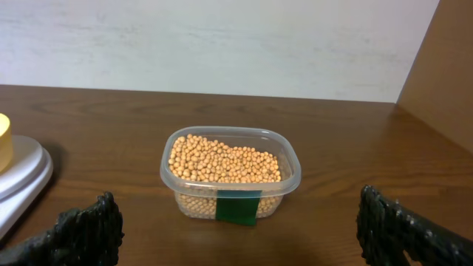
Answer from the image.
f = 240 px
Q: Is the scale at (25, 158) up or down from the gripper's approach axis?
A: down
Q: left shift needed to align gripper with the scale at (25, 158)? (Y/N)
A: Y
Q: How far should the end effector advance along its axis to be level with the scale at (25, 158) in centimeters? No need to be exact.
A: 18 cm
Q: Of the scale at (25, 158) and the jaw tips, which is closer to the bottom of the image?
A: the jaw tips
